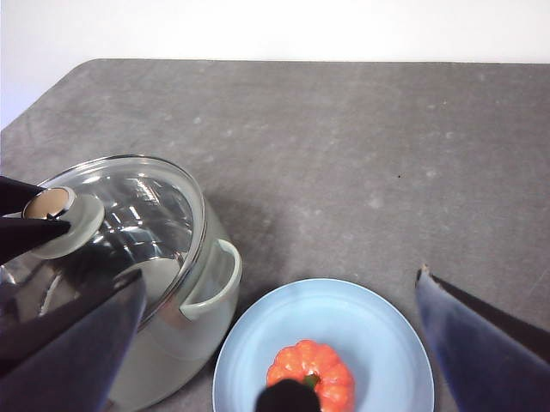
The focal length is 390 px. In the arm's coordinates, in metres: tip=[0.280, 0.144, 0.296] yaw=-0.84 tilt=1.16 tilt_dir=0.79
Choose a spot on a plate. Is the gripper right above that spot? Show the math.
Plate: pixel (379, 343)
Spot straight below the gripper: (309, 397)
Gap right in the image ≈ 0.061 m
Gap up in the image ≈ 0.098 m
Image right, in the arm's axes = (cos(yaw), sin(yaw)) = (cos(-0.84), sin(-0.84)) = (0.667, -0.745)
Image up, in the arm's axes = (-sin(yaw), cos(yaw)) = (0.745, 0.667)
Move = gap right × image right + gap up × image up = 0.061 × (0.667, -0.745) + 0.098 × (0.745, 0.667) = (0.114, 0.020) m
Goal = tip + move = (0.280, 0.144) + (0.114, 0.020) = (0.394, 0.164) m
Length of the move = √(0.114² + 0.020²) = 0.116 m
Lined up (within 0.02 m)? 0.116 ≥ 0.02, so no
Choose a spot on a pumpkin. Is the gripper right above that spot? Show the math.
Pumpkin: pixel (311, 376)
Spot straight below the gripper: (309, 397)
Gap right in the image ≈ -0.005 m
Gap up in the image ≈ 0.051 m
Image right, in the arm's axes = (cos(yaw), sin(yaw)) = (cos(-0.84), sin(-0.84)) = (0.667, -0.745)
Image up, in the arm's axes = (-sin(yaw), cos(yaw)) = (0.745, 0.667)
Move = gap right × image right + gap up × image up = -0.005 × (0.667, -0.745) + 0.051 × (0.745, 0.667) = (0.035, 0.038) m
Goal = tip + move = (0.280, 0.144) + (0.035, 0.038) = (0.315, 0.182) m
Length of the move = √(0.035² + 0.038²) = 0.052 m
Lined up (within 0.02 m)? 0.052 ≥ 0.02, so no
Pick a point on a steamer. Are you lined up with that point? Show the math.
Steamer: pixel (172, 326)
Spot straight below the gripper: (309, 397)
Gap right in the image ≈ -0.113 m
Gap up in the image ≈ 0.077 m
Image right, in the arm's axes = (cos(yaw), sin(yaw)) = (cos(-0.84), sin(-0.84)) = (0.667, -0.745)
Image up, in the arm's axes = (-sin(yaw), cos(yaw)) = (0.745, 0.667)
Move = gap right × image right + gap up × image up = -0.113 × (0.667, -0.745) + 0.077 × (0.745, 0.667) = (-0.018, 0.136) m
Goal = tip + move = (0.280, 0.144) + (-0.018, 0.136) = (0.262, 0.280) m
Length of the move = √((-0.018)² + 0.136²) = 0.137 m
Lined up (within 0.02 m)? 0.137 ≥ 0.02, so no
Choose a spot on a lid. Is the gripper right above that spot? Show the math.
Lid: pixel (137, 215)
Spot straight below the gripper: (309, 397)
Gap right in the image ≈ -0.196 m
Gap up in the image ≈ 0.234 m
Image right, in the arm's axes = (cos(yaw), sin(yaw)) = (cos(-0.84), sin(-0.84)) = (0.667, -0.745)
Image up, in the arm's axes = (-sin(yaw), cos(yaw)) = (0.745, 0.667)
Move = gap right × image right + gap up × image up = -0.196 × (0.667, -0.745) + 0.234 × (0.745, 0.667) = (0.044, 0.302) m
Goal = tip + move = (0.280, 0.144) + (0.044, 0.302) = (0.324, 0.446) m
Length of the move = √(0.044² + 0.302²) = 0.305 m
Lined up (within 0.02 m)? 0.305 ≥ 0.02, so no
